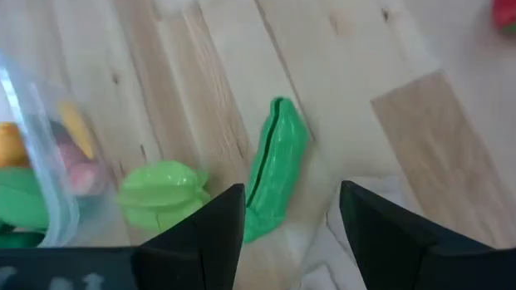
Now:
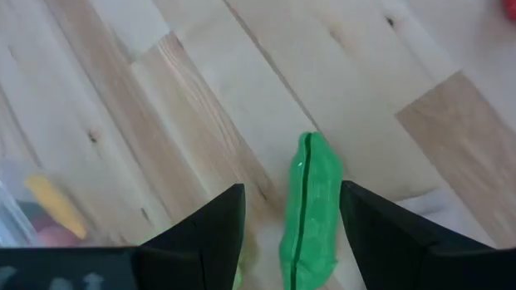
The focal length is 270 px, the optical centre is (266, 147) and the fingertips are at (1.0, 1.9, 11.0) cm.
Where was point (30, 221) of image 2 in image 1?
[54, 135]
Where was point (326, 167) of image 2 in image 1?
[292, 132]
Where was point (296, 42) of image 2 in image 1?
[297, 22]
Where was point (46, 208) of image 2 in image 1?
[69, 130]
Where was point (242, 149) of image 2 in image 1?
[231, 108]
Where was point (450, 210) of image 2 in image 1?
[398, 193]
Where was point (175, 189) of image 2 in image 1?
[170, 133]
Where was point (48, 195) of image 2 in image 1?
[72, 119]
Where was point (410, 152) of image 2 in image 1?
[377, 138]
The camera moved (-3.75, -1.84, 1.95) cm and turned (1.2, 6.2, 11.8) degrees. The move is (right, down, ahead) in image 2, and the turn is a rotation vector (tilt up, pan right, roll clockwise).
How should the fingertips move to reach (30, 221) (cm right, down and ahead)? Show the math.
Same point in image 1: (54, 135)
Lens distortion: small
Without the rotation = (54, 135) rotated by (-1.2, -6.2, -11.8) degrees = (5, 191)
Shift in y = 191 - 221 = -30 px
Pixels from centre = 191 - 147 = 44 px
Depth = (focal length · move down - pixels from centre · move ahead) / shift = (270 · (-1.84) - 44 · 1.95) / (-30) = (-496.8 - 85.8) / (-30) = -582.6 / (-30) = 19.4 cm
Right of the camera ≈ -17.2 cm
Down from the camera ≈ 5.4 cm
Offset = (right, down, depth) - fingertips = (-17.2, 5.4, 19.4) - (1.0, 1.9, 11.0) = (-18.2, 3.5, 8.4) cm
Between the fingers? no
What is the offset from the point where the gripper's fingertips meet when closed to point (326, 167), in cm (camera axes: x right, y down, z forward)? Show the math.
Same point in image 1: (292, 132)
Lens distortion: small
Without the rotation = (292, 132) rotated by (-1.2, -6.2, -11.8) degrees = (260, 136)
Shift in x = 260 - 326 = -66 px
Pixels from centre = 260 - 266 = -6 px
Depth = (focal length · move right - pixels from centre · move ahead) / shift = (270 · (-3.75) - (-6) · 1.95) / (-66) = (-1012.5 - (-11.7)) / (-66) = -1000.8 / (-66) = 15.2 cm
Right of the camera = (x - centre x) · depth / focal length = (326 - 266) · 15.2 / 270 = 3.4 cm
Down from the camera = (y - centre y) · depth / focal length = (167 - 147) · 15.2 / 270 = 1.1 cm
Offset = (right, down, depth) - fingertips = (3.4, 1.1, 15.2) - (1.0, 1.9, 11.0) = (2.4, -0.8, 4.2) cm
Between the fingers? no
